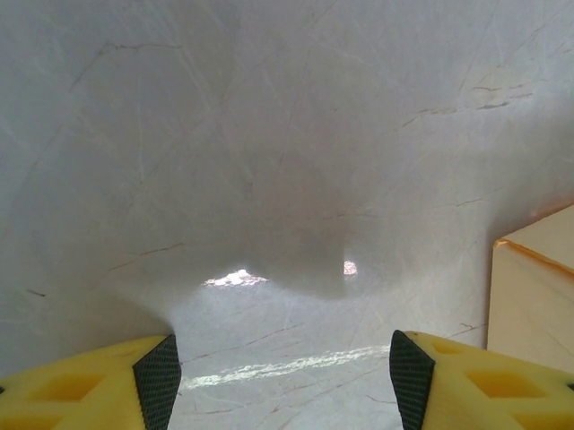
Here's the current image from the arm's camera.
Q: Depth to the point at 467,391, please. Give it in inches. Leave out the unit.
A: 2.4
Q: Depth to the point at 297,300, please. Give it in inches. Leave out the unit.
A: 3.8
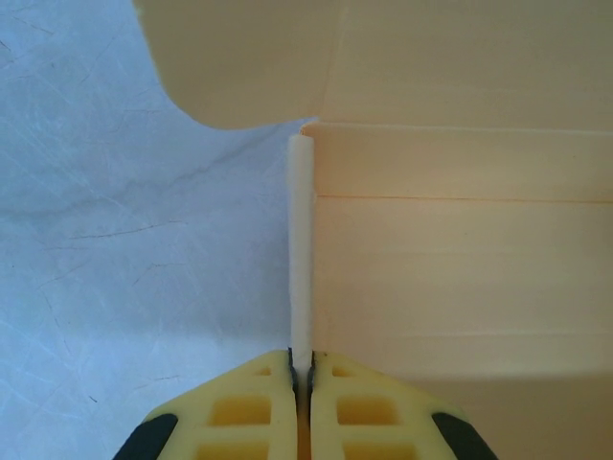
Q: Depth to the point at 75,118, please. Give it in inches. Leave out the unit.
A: 5.6
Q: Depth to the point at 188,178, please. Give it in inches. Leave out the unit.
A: 5.6
